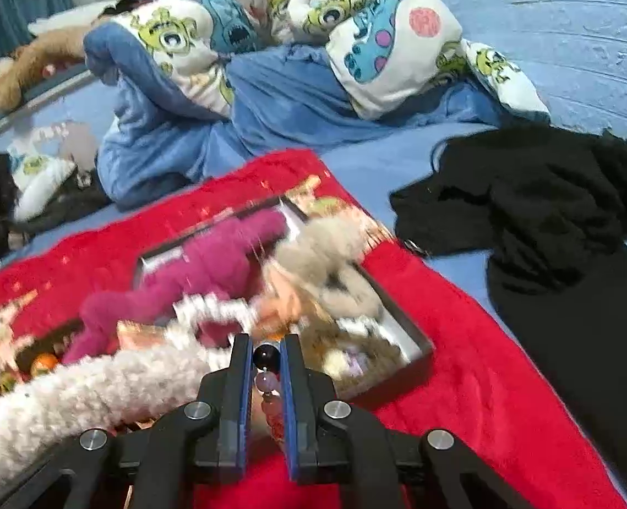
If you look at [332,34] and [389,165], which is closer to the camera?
[389,165]

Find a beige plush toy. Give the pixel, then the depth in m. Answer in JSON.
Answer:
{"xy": [332, 241], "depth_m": 0.267}

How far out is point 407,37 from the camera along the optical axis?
63.9cm

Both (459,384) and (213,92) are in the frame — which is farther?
(213,92)

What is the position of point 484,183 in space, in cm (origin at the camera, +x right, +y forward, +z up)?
(21.5, 37.7, 8.6)

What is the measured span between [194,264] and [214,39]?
2.570ft

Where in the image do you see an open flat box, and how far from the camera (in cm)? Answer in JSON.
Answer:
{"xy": [409, 335], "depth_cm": 22.0}

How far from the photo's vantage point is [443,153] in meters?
0.453

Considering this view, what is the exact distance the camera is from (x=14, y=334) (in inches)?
14.52

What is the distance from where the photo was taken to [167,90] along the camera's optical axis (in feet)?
2.265

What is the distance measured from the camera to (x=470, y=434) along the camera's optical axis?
163 mm

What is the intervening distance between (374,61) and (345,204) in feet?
1.495

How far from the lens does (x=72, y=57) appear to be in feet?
2.936

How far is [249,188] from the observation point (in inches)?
24.60

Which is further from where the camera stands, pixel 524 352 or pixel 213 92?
pixel 213 92

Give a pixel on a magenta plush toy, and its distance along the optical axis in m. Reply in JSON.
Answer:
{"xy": [184, 280], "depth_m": 0.275}

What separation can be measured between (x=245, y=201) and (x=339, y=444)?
1.766ft

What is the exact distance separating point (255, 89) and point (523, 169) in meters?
0.704

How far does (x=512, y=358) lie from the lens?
19.3 cm

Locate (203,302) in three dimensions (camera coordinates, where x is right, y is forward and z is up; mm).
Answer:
(-82, 244, -37)
